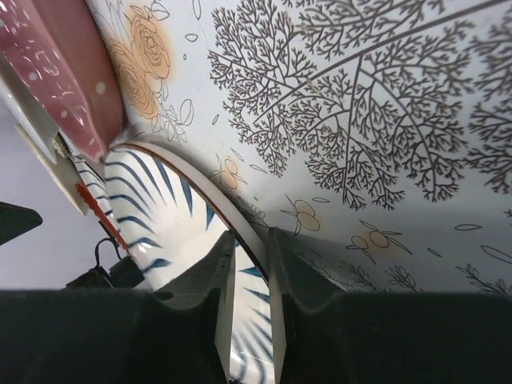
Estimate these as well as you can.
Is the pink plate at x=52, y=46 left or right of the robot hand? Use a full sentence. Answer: The pink plate at x=52, y=46 is positioned to the gripper's left.
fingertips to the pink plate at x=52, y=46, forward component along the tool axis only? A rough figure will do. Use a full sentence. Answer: The forward offset of the pink plate at x=52, y=46 from the gripper's fingertips along the gripper's axis is 7 centimeters.
